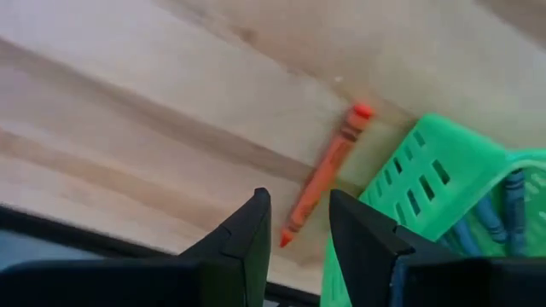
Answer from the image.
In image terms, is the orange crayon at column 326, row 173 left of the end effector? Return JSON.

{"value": false}

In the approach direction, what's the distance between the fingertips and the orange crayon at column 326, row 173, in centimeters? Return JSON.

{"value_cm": 2.5}

